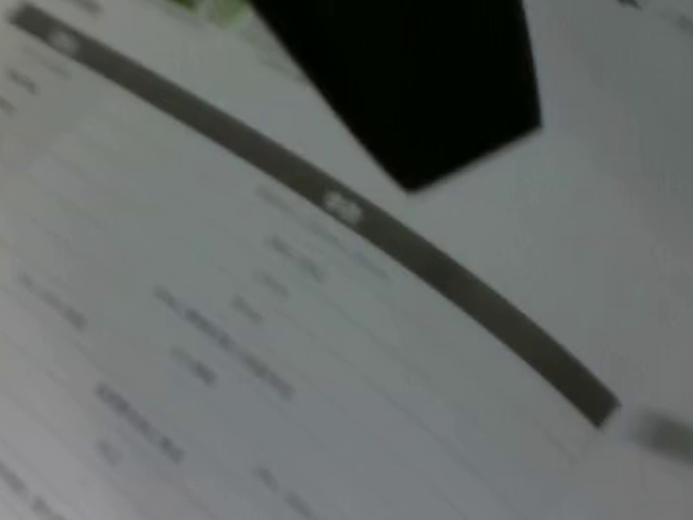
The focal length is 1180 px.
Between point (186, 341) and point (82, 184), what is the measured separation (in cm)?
4.8

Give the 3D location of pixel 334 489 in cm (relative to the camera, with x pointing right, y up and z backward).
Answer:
(-0.2, -4.4, -22.6)

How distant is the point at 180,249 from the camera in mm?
255

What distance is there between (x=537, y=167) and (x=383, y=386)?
0.06 metres

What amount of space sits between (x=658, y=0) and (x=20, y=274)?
6.20 inches

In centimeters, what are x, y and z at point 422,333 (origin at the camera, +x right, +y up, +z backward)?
(1.6, -1.5, -24.2)

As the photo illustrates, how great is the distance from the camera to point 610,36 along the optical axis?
10.78 inches

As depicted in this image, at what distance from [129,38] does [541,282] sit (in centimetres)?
11.6

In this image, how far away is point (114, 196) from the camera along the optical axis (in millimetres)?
263

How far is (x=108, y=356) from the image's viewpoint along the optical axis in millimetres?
245

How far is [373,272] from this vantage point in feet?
0.82

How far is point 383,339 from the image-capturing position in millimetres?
241

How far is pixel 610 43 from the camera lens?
0.896 feet

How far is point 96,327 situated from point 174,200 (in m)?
0.03

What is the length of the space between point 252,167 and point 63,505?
84mm

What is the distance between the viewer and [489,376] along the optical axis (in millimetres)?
237

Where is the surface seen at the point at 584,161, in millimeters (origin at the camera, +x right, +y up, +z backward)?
(52, 21, -259)

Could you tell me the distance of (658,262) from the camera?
24.8 cm
